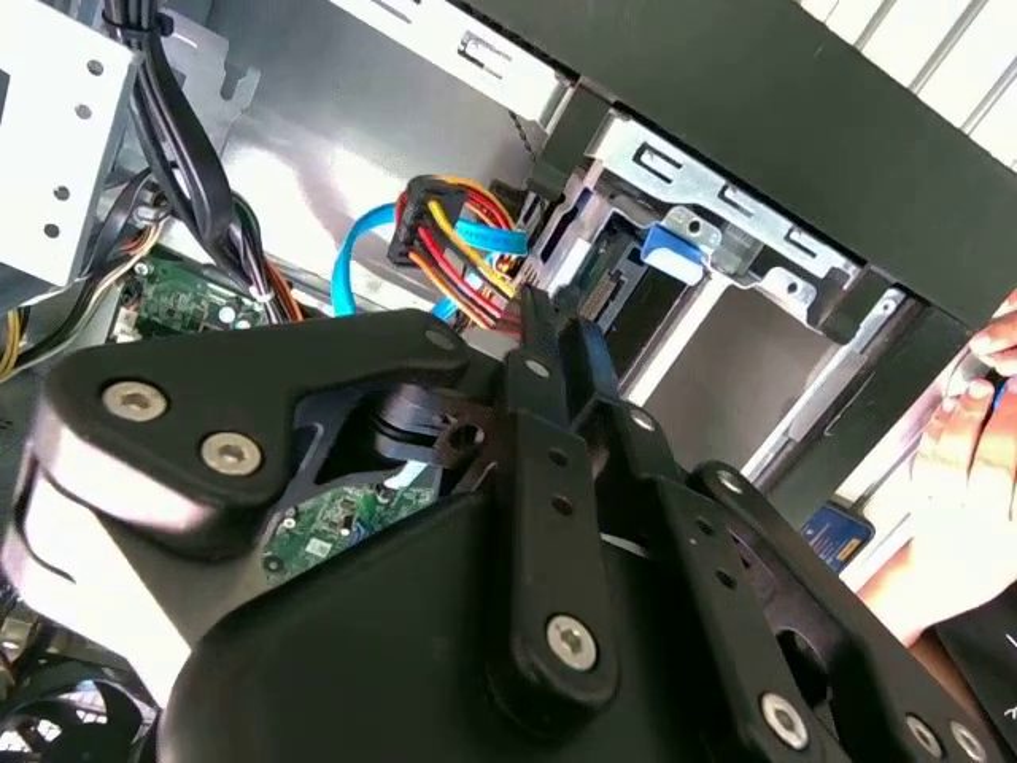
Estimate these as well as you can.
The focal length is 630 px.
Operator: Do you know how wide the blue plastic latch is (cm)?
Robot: 1.0
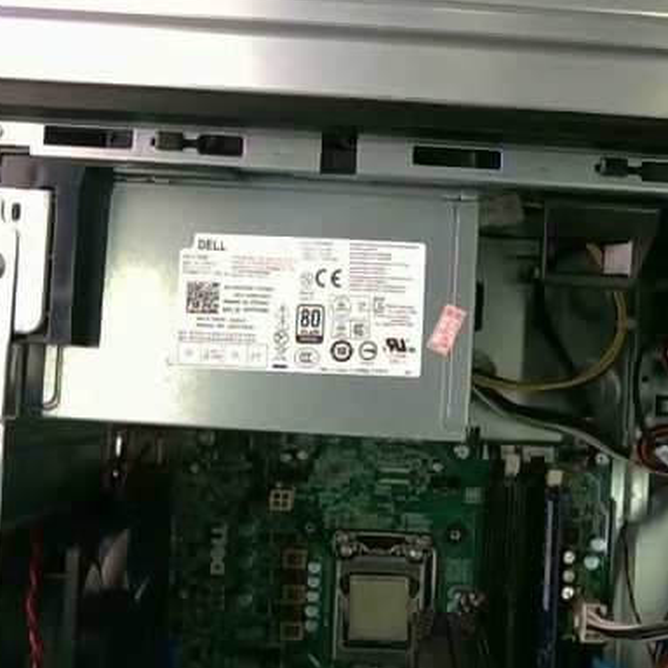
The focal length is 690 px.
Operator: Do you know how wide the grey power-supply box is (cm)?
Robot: 7.8
